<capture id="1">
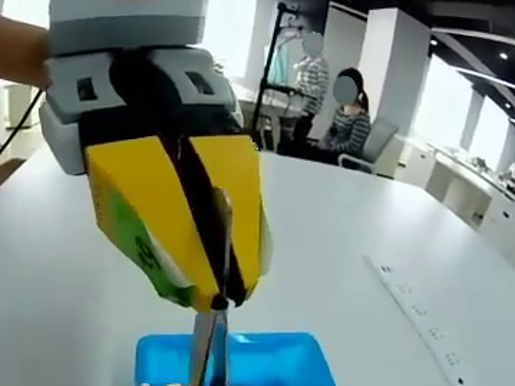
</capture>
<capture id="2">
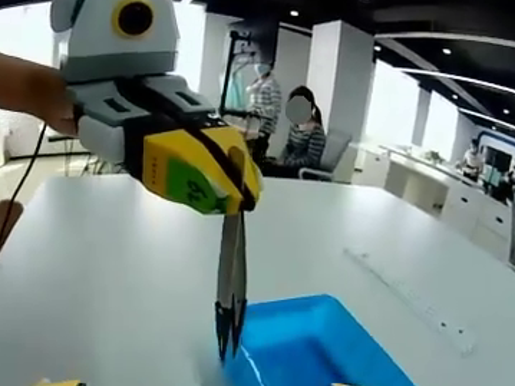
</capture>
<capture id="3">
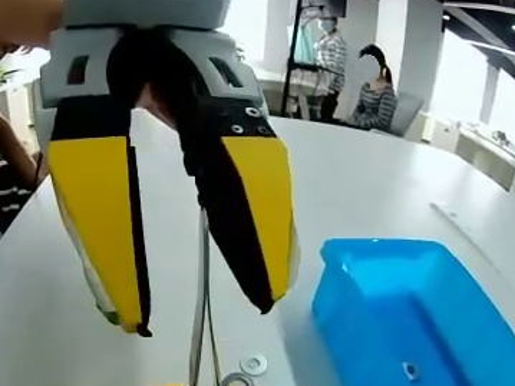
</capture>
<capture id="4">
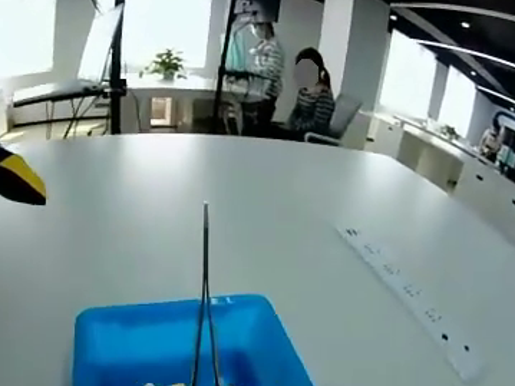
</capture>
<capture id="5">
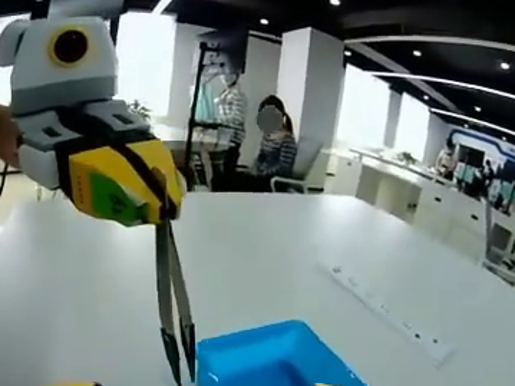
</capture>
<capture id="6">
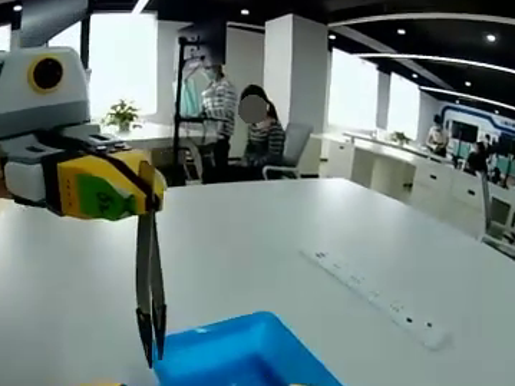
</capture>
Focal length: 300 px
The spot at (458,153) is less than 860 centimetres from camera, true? yes
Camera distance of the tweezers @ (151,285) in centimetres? 12.1 centimetres
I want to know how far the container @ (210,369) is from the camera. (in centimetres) 24.1 centimetres
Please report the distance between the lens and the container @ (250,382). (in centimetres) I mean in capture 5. 25.1 centimetres
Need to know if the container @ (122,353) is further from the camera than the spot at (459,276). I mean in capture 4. no
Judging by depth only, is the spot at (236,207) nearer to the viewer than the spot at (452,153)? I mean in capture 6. yes
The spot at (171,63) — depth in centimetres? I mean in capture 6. 413.0 centimetres
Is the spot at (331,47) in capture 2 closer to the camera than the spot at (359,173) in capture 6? no
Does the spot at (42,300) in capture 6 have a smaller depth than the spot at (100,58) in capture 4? yes
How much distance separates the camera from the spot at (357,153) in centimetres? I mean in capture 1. 213.5 centimetres
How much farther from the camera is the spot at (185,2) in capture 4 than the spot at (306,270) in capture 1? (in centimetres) 322.4 centimetres
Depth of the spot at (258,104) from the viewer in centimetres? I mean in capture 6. 226.2 centimetres
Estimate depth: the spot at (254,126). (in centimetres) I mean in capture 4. 238.3 centimetres
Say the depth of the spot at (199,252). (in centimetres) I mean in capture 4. 30.7 centimetres
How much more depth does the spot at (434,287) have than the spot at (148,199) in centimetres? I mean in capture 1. 33.2 centimetres
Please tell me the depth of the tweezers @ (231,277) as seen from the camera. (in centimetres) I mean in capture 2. 13.6 centimetres
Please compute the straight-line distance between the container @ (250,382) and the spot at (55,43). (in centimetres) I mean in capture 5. 32.3 centimetres
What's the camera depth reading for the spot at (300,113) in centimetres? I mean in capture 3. 234.9 centimetres
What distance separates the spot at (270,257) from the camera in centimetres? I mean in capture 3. 7.2 centimetres
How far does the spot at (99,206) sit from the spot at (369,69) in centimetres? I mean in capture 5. 609.8 centimetres
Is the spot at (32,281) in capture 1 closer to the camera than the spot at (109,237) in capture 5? yes
